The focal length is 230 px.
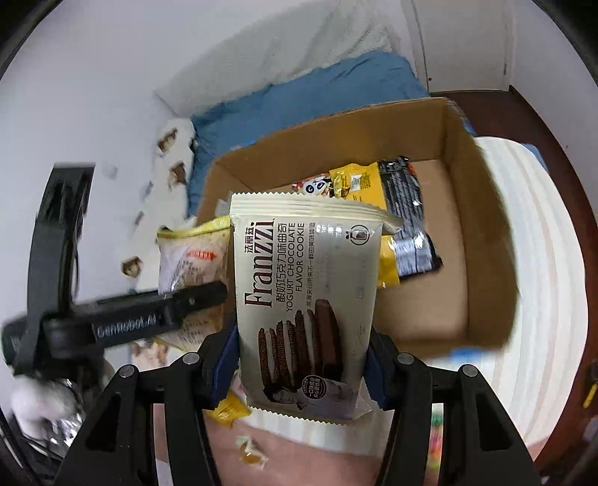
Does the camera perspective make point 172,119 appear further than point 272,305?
Yes

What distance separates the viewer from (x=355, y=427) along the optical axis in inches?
9.44

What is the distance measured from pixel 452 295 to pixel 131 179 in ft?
4.91

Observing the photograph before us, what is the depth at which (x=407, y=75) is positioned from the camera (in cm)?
79.1

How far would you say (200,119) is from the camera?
1372mm

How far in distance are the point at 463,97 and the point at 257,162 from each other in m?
1.91

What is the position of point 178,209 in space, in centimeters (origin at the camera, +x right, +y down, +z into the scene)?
(-61.9, -23.3, 104.0)

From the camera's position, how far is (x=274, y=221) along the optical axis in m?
0.09

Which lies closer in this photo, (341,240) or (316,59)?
(341,240)

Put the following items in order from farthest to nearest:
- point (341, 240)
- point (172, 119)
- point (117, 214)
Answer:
point (172, 119) → point (117, 214) → point (341, 240)

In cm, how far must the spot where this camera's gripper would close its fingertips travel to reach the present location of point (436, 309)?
21.0

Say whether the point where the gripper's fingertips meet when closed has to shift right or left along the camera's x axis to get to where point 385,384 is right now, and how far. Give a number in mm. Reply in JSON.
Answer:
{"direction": "right", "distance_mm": 28}

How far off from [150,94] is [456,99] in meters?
2.30

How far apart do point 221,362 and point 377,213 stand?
0.267 ft

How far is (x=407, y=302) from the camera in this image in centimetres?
26.9

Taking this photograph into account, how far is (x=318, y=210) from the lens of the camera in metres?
0.08

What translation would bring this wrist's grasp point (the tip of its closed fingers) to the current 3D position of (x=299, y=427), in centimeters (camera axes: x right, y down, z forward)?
(-0.3, 21.7, 14.5)

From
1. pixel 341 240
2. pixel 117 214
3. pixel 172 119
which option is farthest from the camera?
pixel 172 119

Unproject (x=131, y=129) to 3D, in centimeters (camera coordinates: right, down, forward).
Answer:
(-107.9, -80.3, 102.4)

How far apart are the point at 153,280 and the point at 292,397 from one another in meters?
0.54

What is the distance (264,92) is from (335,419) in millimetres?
1600

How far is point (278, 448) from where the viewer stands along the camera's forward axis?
0.29m

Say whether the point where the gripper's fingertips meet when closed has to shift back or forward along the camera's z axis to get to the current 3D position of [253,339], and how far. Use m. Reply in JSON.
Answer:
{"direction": "back", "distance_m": 0.035}

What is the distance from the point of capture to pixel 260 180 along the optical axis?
15.21 inches

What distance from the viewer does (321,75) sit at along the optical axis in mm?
1030

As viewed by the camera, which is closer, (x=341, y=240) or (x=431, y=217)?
(x=341, y=240)

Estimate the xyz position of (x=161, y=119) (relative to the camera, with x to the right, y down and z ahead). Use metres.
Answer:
(-1.003, -0.984, 1.236)
